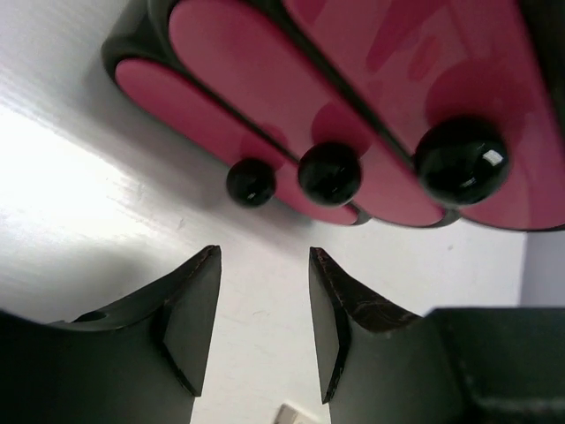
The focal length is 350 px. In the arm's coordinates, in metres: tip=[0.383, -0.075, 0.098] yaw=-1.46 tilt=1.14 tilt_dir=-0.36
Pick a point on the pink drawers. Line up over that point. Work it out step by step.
Pink drawers: at (256, 79)
Where the gripper would land: (170, 248)
Error right in the picture: about -0.013 m (as if seen from straight overhead; perspective puts the point's pixel right of the landing spot)
Error up in the picture: about 0.069 m
Picture right, in the arm's axes = (cos(yaw), sin(yaw)) = (cos(-1.46), sin(-1.46)) = (0.111, -0.994)
Picture up, in the arm's axes = (-sin(yaw), cos(yaw)) = (0.994, 0.111)
Move = error right * picture right + error up * picture up = -0.013 * (0.111, -0.994) + 0.069 * (0.994, 0.111) = (0.067, 0.021) m
Goal = tip + move = (0.383, -0.075) + (0.067, 0.021) = (0.450, -0.054) m
Distance to move = sqrt(0.067^2 + 0.021^2) = 0.070 m
Already lined up (within 0.02 m)? 0.070 >= 0.02, so no
